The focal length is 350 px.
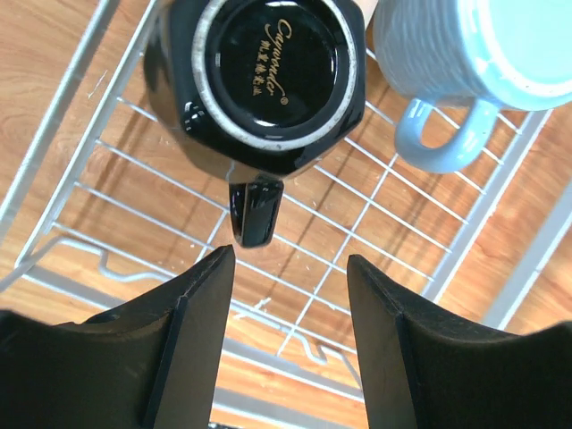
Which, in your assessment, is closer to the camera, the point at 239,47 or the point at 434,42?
the point at 239,47

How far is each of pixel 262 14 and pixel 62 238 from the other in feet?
0.707

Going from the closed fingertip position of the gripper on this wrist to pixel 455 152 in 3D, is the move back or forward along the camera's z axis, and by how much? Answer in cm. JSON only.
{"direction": "forward", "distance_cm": 2.3}

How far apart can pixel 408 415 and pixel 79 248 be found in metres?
0.240

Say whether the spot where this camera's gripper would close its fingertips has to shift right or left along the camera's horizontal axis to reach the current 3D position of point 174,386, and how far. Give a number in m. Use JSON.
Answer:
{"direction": "left", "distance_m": 0.026}

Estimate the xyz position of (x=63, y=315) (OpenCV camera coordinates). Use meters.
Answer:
(-0.164, 0.070, 0.247)

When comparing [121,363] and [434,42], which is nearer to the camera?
[121,363]

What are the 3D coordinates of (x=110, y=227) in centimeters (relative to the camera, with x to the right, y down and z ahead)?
(-12.6, 0.7, 24.1)

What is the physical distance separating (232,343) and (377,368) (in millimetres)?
157

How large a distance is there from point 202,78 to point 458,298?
1.127 ft

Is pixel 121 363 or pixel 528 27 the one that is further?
pixel 528 27

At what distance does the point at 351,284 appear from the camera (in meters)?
0.140

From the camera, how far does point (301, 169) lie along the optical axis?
115mm

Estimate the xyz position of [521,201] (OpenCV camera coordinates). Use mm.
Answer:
(228, -16, 343)

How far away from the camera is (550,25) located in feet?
0.497

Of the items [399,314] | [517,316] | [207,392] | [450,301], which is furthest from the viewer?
[517,316]

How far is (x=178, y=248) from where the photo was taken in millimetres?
258

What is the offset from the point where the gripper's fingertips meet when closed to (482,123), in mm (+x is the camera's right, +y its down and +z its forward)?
(93, -64, 17)

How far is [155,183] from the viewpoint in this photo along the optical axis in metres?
0.242

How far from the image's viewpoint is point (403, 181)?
0.982 feet

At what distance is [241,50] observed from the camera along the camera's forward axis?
0.092m

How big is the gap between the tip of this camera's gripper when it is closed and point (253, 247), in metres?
0.029

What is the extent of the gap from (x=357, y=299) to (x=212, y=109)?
3.22 inches

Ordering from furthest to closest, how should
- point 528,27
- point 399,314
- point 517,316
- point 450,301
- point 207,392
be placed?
point 517,316, point 450,301, point 528,27, point 207,392, point 399,314

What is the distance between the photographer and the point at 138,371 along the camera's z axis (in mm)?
61

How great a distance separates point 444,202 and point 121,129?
271 millimetres

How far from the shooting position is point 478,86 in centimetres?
15.6
